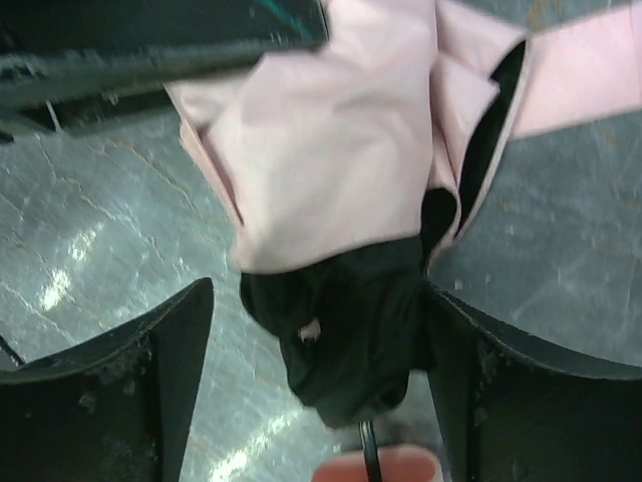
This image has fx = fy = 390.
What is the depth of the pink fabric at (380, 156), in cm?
10.6
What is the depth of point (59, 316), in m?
0.218
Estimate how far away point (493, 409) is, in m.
0.086
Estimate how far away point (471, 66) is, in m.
0.121
